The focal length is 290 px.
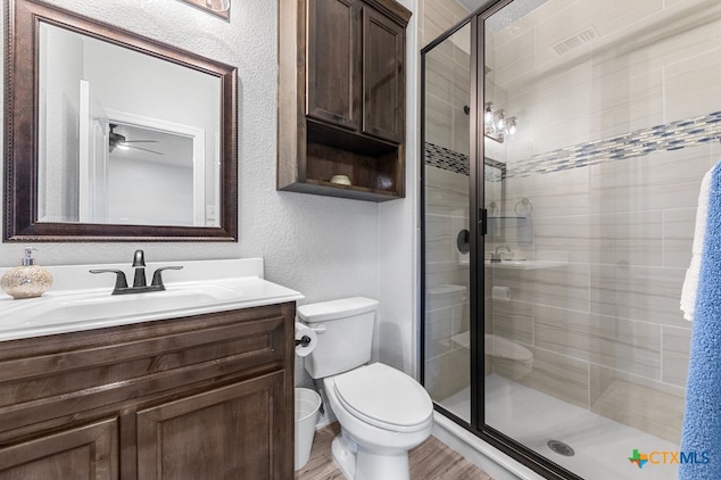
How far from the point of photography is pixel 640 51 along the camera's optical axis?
4.73ft

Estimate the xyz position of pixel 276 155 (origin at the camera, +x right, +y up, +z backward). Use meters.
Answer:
(-0.41, 0.42, -1.46)

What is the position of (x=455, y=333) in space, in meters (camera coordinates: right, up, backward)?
(0.55, -0.54, -1.70)

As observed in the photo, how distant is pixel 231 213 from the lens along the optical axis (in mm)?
1332

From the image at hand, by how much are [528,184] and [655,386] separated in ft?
3.83

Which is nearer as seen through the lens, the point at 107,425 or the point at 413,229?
the point at 107,425

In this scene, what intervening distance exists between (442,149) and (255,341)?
143 cm

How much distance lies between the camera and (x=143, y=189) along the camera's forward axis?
1167 millimetres

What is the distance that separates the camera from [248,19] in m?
1.39

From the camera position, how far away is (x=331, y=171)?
1.67 metres

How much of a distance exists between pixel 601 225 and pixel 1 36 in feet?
8.45

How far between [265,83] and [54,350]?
1294mm

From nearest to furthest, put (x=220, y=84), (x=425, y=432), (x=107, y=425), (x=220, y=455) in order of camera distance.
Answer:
(x=107, y=425), (x=220, y=455), (x=425, y=432), (x=220, y=84)

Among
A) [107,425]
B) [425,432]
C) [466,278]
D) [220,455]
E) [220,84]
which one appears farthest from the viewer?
[466,278]

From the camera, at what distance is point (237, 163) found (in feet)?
4.40

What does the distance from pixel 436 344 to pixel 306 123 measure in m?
1.42

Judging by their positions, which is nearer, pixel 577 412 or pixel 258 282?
pixel 258 282

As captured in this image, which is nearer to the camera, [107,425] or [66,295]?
[107,425]

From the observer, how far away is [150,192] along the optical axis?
3.87ft

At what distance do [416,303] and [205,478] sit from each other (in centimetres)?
122

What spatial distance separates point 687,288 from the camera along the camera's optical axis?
51 centimetres

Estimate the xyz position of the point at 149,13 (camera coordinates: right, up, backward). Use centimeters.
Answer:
(-83, 90, -117)

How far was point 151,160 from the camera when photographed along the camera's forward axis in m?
1.18
